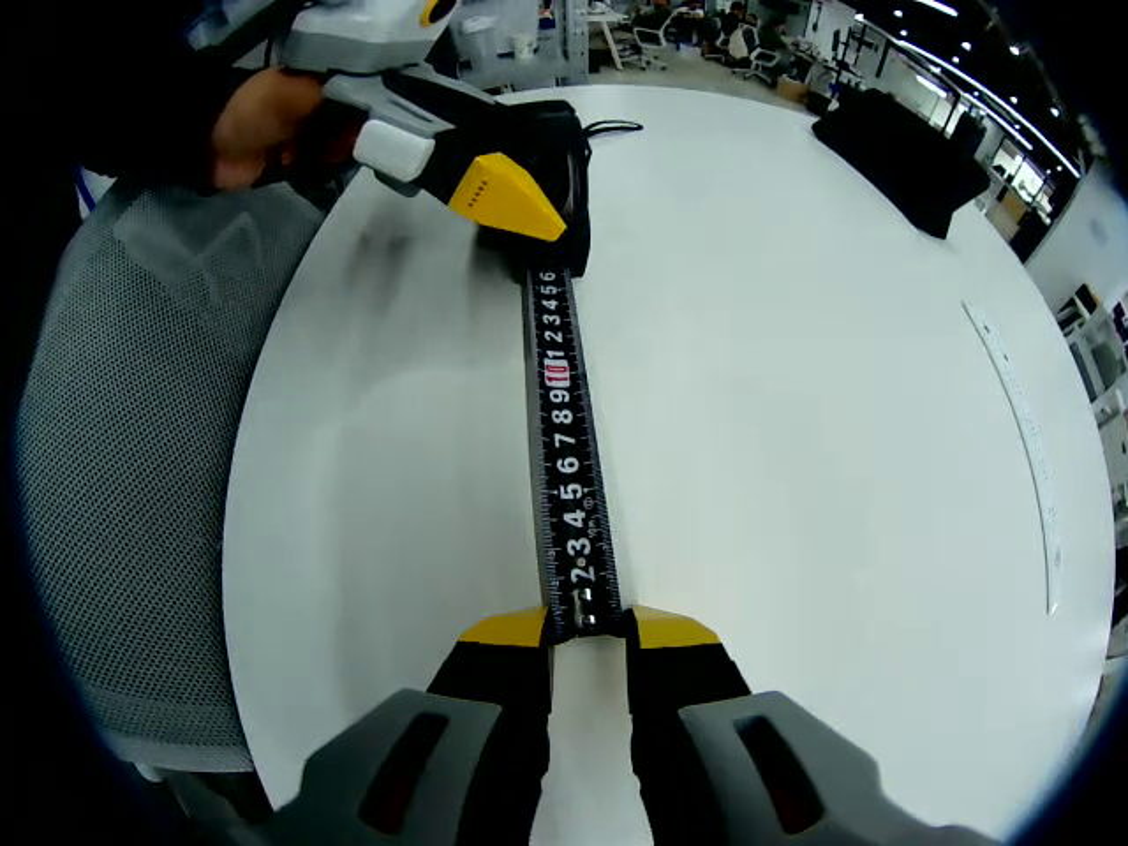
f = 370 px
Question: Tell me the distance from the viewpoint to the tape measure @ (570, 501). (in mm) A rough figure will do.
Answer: 126

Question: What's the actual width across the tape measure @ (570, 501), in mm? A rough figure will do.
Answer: 23

